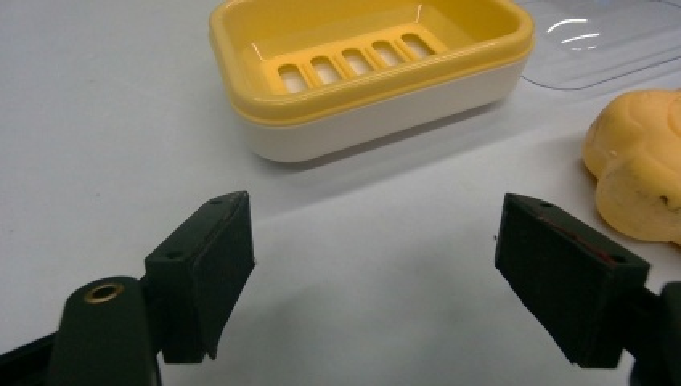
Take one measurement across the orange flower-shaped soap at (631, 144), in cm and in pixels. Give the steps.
True span: about 4.9 cm
Endpoints: (631, 92), (631, 237)
Span in pixels = 237 - 92 = 145 px
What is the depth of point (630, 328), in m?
0.063
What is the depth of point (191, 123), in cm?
16.9
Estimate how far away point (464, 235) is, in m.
0.125
